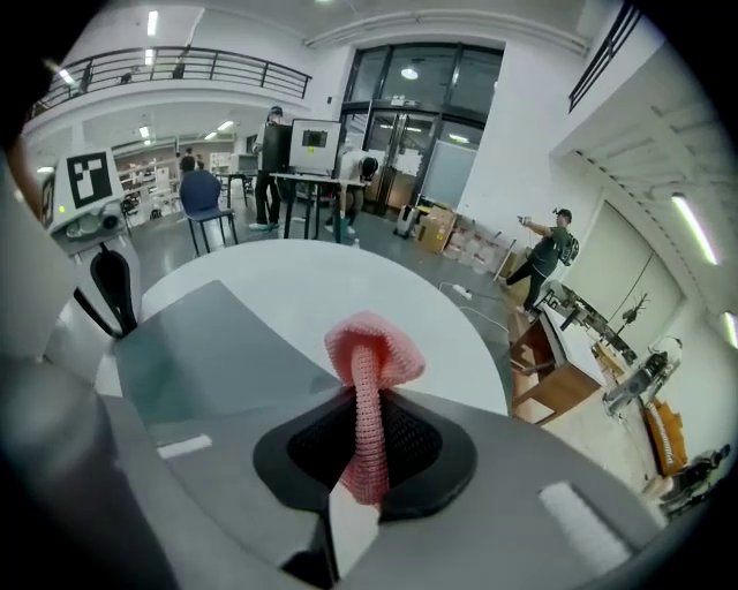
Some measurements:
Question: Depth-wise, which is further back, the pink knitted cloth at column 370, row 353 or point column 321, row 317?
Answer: Point column 321, row 317.

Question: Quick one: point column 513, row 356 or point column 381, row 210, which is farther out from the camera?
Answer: Point column 381, row 210.

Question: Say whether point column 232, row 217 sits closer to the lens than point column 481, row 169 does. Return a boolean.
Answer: True

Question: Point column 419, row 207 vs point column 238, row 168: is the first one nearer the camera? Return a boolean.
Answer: False

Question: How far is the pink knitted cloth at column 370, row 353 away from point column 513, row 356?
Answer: 1.85 m.

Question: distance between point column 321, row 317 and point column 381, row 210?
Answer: 4.45 m.

